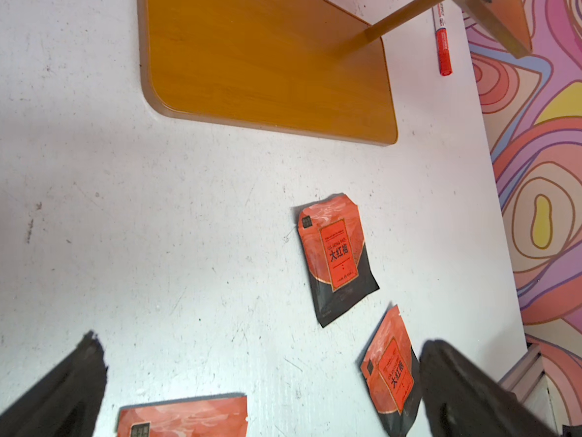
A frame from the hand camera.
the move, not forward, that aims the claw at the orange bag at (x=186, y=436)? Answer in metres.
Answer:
0.040 metres to the left and 0.110 metres down
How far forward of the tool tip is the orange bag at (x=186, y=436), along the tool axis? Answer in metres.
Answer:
0.035 metres
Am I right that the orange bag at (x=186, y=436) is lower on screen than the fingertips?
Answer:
yes
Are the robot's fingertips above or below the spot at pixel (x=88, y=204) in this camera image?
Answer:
below
